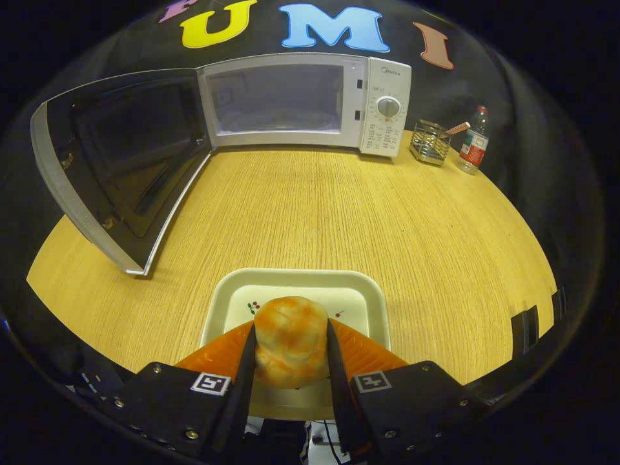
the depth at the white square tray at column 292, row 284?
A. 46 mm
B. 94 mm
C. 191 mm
C. 191 mm
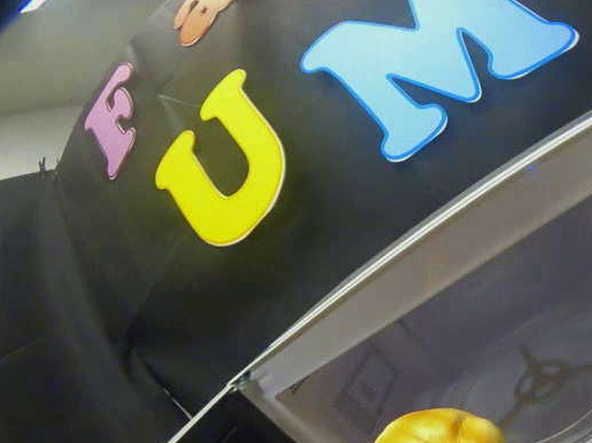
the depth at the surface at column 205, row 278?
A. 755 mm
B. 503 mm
A. 755 mm
